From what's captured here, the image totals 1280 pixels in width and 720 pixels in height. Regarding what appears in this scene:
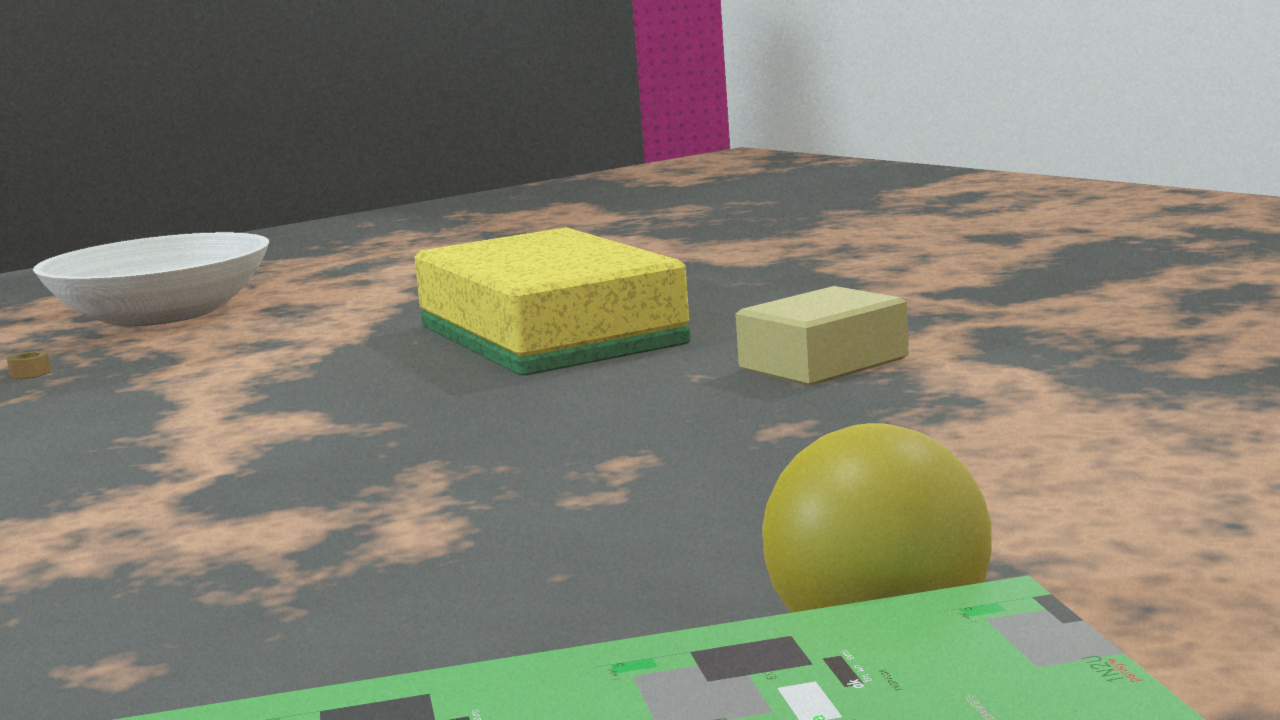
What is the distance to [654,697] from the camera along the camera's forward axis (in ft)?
0.86

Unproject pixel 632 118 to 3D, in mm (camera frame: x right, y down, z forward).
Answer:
(-5, -168, 1176)

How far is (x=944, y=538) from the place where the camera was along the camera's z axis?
0.983 ft

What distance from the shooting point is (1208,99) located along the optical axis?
2.525 ft

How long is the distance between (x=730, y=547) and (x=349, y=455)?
0.455ft

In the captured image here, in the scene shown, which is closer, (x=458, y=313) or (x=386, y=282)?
(x=458, y=313)

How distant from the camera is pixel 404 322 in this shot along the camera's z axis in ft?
2.09

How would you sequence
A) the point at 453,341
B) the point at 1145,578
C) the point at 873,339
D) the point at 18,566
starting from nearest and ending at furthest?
the point at 1145,578 < the point at 18,566 < the point at 873,339 < the point at 453,341

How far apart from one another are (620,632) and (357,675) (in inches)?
2.06

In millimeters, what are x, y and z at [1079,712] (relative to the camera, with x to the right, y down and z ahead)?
(64, 51, 246)

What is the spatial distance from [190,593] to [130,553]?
3.7 centimetres

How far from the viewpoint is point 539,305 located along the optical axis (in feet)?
1.77

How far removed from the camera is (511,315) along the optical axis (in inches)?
21.26

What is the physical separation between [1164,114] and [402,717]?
0.62m

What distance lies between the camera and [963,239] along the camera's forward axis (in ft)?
2.33

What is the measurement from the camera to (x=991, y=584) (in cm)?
29.5

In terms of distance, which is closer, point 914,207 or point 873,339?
point 873,339

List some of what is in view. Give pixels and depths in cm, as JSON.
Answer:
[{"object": "sponge", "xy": [553, 299], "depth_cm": 54.2}, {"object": "ball", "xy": [874, 520], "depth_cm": 29.8}]
